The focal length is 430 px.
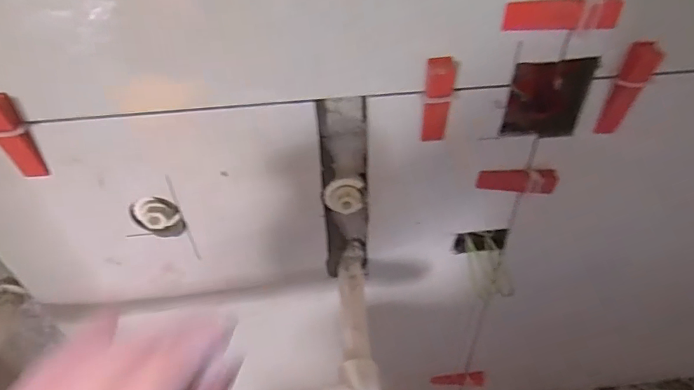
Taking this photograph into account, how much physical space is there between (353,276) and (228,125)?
20.0cm

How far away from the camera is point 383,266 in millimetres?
475

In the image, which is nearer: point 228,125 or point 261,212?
point 228,125

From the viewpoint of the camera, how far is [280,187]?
400 mm

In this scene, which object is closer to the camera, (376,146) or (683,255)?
(376,146)

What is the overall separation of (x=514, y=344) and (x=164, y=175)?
730 mm

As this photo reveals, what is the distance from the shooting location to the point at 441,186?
414 mm

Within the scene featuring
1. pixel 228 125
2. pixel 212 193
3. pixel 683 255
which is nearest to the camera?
pixel 228 125

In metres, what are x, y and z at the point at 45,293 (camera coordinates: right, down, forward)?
(-0.311, 0.102, 0.445)

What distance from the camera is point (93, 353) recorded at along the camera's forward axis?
19.7 cm

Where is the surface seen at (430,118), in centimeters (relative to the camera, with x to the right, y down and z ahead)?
(6.9, -6.4, 35.8)

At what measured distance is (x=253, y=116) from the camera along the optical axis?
35.0cm

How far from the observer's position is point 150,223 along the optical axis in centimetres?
39.0

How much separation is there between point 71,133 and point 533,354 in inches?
31.97

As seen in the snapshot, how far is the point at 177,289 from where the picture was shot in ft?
1.521

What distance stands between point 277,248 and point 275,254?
0.034 ft

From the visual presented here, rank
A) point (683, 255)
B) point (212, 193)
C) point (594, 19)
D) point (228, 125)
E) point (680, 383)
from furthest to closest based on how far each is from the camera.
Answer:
point (683, 255), point (680, 383), point (212, 193), point (228, 125), point (594, 19)

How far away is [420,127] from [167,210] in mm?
241

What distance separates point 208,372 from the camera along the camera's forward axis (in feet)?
0.683

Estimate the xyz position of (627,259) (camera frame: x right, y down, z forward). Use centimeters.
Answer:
(73.1, 16.9, 112.5)

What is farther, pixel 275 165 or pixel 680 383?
pixel 680 383

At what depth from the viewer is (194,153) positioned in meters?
0.367

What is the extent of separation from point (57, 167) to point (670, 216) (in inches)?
46.61
